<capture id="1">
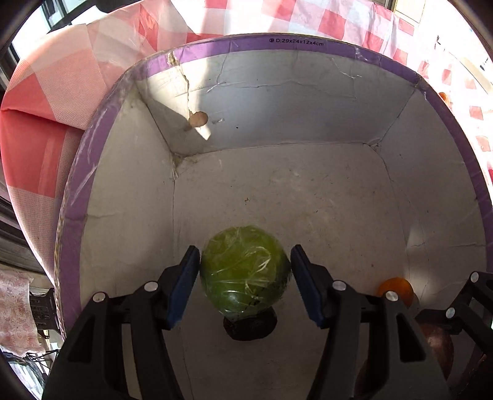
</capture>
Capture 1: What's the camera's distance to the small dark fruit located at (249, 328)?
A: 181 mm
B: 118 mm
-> B
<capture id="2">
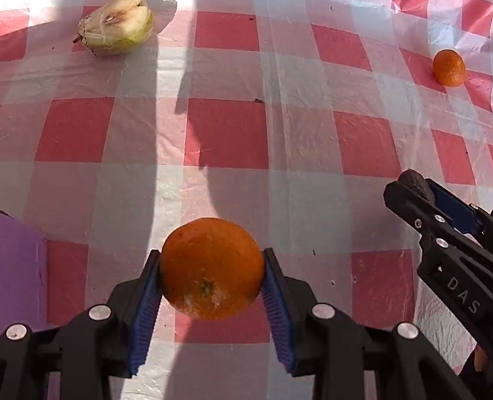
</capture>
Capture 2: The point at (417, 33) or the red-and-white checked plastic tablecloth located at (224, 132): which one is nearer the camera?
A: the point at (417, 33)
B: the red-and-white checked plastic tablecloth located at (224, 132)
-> B
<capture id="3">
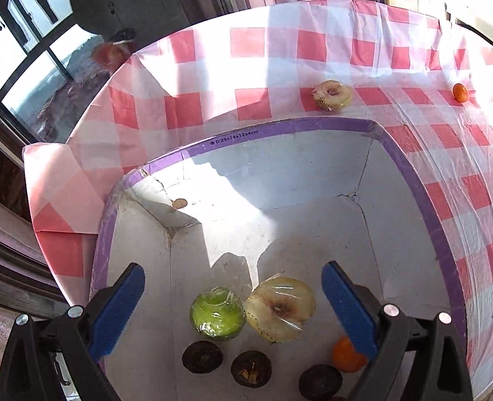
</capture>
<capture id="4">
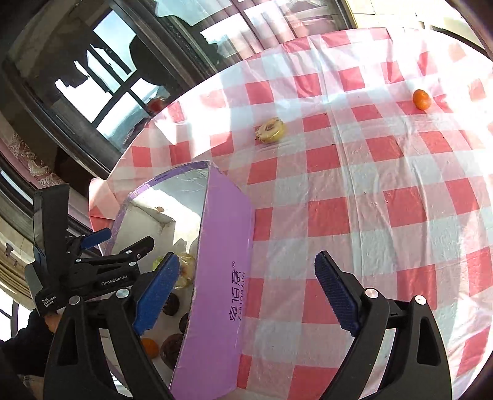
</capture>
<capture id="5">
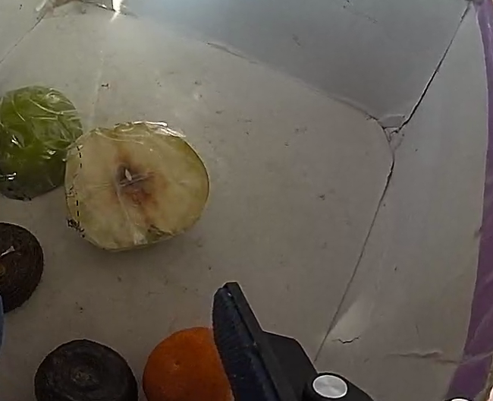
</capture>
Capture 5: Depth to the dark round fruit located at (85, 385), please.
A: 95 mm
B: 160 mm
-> B
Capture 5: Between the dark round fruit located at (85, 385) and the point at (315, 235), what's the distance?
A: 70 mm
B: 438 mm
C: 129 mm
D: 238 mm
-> C
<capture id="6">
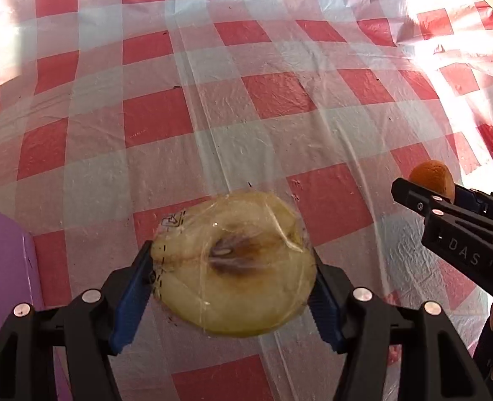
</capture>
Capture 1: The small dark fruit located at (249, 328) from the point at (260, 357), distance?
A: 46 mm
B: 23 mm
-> A
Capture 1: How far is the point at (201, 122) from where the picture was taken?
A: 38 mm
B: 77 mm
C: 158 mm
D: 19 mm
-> C
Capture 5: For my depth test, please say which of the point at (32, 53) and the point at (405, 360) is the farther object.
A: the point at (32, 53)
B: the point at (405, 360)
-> A
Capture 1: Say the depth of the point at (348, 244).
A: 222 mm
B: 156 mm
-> B
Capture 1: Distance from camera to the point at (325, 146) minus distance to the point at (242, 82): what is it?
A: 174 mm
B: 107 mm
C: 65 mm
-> C
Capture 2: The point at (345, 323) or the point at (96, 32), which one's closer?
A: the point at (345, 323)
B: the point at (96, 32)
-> A
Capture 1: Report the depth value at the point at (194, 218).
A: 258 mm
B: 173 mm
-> B
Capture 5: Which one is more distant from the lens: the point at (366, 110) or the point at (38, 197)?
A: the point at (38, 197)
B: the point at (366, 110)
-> B
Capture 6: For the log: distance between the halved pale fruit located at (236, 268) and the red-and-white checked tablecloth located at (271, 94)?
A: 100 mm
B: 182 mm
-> B
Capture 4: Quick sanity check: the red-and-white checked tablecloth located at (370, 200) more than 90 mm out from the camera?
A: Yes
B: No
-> A
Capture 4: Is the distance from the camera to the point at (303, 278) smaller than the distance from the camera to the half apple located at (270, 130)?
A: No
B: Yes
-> B
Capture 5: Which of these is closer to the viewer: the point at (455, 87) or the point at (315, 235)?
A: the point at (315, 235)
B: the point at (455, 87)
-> B
